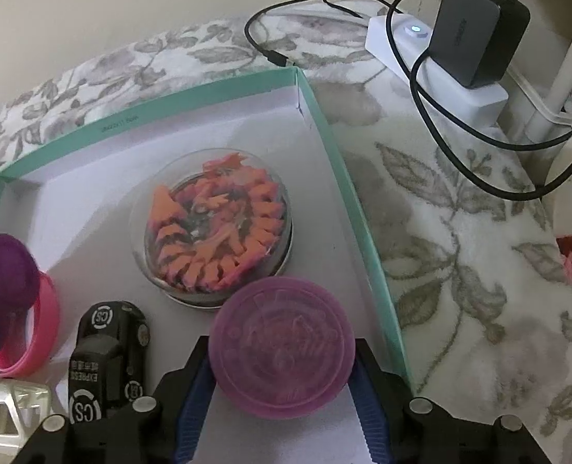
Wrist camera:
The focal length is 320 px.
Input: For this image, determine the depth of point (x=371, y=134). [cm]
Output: ~18.0 cm.
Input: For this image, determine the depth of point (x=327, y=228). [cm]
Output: ~15.0 cm.
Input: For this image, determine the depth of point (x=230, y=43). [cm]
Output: ~24.3 cm.
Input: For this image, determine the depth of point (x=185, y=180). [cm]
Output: ~13.6 cm.
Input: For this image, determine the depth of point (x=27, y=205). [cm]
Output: ~17.5 cm.
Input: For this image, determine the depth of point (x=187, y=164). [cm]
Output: ~14.1 cm.
